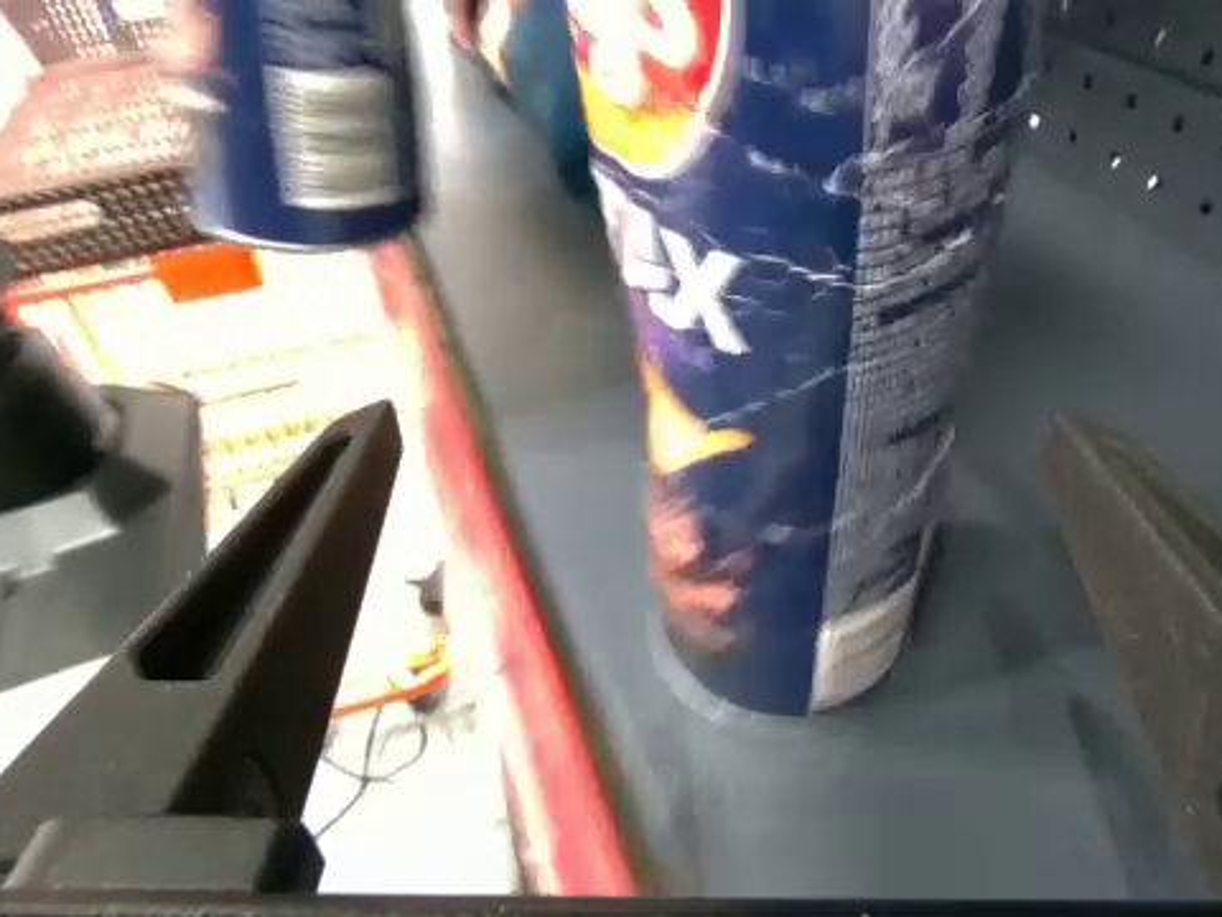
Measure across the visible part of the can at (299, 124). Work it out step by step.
Physical size ≈ 5.4 cm
Endpoints: (194, 124), (413, 124)
Size in pixels = 413 − 194 = 219 px
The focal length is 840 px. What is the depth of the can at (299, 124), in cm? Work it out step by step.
Depth = focal length × physical size / size in pixels = 840 × 5.4 / 219 = 20.7 cm
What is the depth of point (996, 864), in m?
0.18
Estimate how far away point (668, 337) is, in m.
0.14
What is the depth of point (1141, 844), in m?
0.18
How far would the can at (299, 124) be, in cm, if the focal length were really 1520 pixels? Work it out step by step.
Depth = focal length × physical size / size in pixels = 1520 × 5.4 / 219 = 37.5 cm
